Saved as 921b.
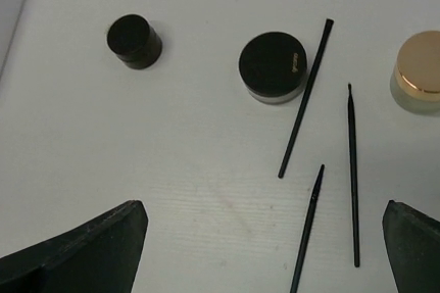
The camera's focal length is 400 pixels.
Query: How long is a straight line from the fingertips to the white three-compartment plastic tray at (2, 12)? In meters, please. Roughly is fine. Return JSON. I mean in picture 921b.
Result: {"answer_m": 0.43}
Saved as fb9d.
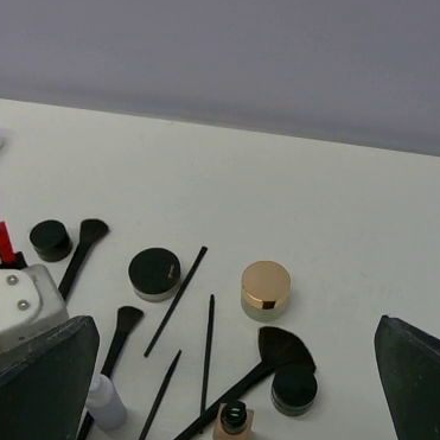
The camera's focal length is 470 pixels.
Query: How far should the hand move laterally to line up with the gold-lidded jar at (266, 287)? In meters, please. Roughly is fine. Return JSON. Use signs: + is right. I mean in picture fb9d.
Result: {"right_m": 0.03}
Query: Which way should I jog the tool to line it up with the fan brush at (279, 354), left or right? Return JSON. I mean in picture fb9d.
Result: {"answer": "right"}
